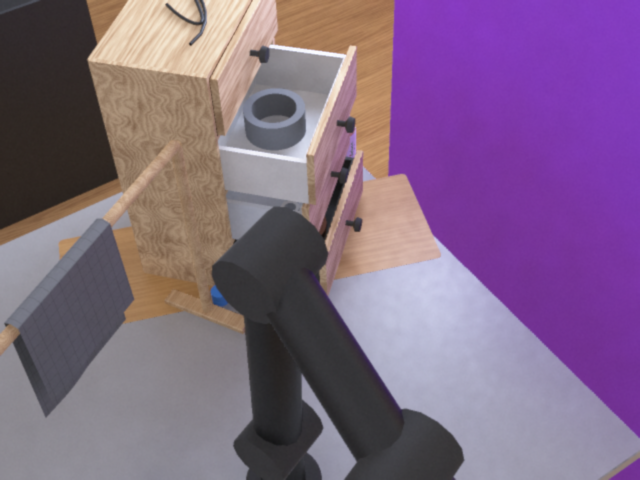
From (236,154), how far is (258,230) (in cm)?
46.9

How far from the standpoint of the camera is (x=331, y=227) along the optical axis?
5.218 ft

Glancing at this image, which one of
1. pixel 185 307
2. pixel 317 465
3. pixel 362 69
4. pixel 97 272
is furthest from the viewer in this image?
pixel 362 69

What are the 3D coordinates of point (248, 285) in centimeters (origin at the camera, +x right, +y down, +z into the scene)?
(-7.3, 4.7, 94.3)

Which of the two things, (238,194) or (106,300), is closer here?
(106,300)

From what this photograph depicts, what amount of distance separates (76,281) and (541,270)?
1059mm

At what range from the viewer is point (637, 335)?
172.1 centimetres

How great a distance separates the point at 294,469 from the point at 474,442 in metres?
0.312

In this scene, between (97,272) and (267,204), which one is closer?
(97,272)

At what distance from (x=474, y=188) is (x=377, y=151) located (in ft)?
3.543

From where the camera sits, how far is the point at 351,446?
2.992ft

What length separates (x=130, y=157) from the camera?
4.796 feet

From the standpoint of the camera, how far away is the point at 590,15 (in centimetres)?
146.4

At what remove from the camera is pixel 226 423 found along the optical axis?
1.468m

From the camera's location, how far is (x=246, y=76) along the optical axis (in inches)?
56.68

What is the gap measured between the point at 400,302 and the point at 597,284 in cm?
41.3

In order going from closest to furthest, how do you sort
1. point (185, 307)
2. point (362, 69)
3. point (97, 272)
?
1. point (97, 272)
2. point (185, 307)
3. point (362, 69)

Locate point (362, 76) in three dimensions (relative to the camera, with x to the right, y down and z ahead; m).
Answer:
(0.153, -0.589, 3.315)

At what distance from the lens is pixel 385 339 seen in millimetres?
1570

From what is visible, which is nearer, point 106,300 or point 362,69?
point 106,300

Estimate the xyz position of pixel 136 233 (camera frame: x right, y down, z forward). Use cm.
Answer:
(-32.0, -1.1, 160.4)

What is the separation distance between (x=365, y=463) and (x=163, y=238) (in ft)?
2.640

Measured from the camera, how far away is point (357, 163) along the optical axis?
169.6 cm
